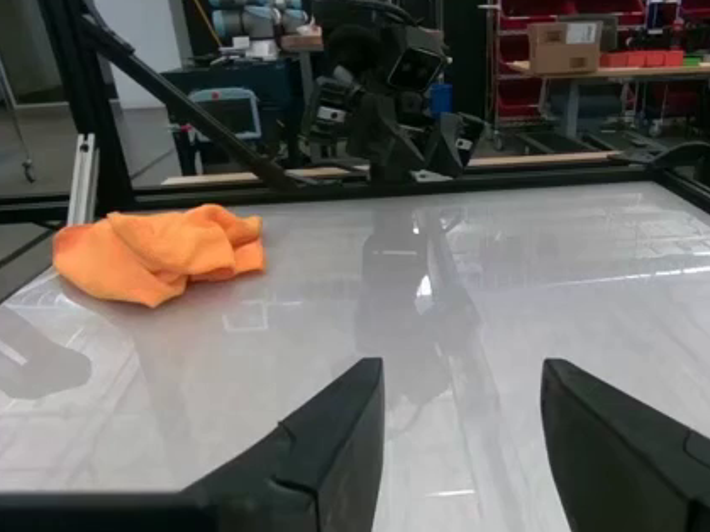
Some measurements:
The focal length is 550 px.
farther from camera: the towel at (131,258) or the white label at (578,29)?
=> The white label, by depth.
